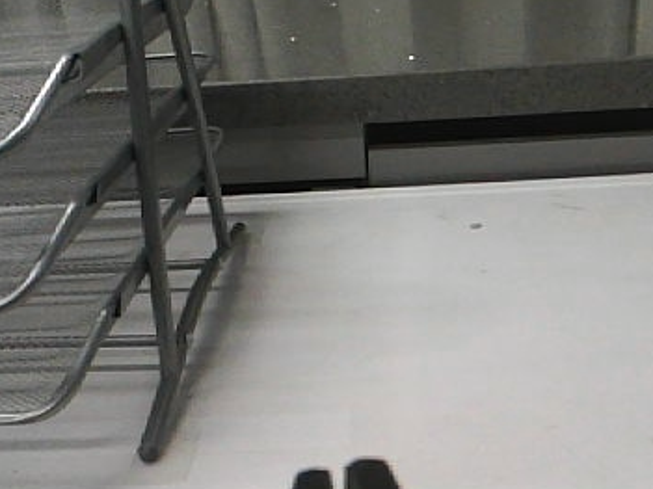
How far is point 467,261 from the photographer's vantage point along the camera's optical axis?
24.28 inches

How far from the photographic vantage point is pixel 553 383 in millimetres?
470

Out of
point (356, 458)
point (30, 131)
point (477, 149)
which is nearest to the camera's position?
point (30, 131)

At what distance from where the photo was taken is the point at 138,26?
0.443 m

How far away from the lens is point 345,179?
28.38 inches

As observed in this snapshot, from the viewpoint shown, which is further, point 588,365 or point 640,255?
point 640,255

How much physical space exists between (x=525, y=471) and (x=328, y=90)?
37.0cm

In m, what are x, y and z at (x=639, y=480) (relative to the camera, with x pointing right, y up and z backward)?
(0.137, -0.103, -0.393)

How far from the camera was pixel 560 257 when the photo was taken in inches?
23.99

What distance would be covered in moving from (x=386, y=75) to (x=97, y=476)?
378 mm

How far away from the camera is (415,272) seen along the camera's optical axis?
610mm

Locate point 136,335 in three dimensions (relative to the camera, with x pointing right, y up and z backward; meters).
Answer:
(-0.109, -0.053, -0.526)

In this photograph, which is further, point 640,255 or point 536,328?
point 640,255

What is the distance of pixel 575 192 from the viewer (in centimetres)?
71.3

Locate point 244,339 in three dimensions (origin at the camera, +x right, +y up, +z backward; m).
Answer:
(-0.049, -0.057, -0.546)

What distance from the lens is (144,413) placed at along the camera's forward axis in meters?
0.480

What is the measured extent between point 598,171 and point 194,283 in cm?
33.4

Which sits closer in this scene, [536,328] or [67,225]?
[67,225]

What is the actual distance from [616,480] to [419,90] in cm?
36.9

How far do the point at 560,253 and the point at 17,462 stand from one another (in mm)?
364

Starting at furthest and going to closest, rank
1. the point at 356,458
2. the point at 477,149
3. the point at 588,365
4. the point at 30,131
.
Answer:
the point at 477,149
the point at 588,365
the point at 356,458
the point at 30,131

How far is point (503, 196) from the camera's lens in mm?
719

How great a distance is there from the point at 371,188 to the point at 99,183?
352 millimetres
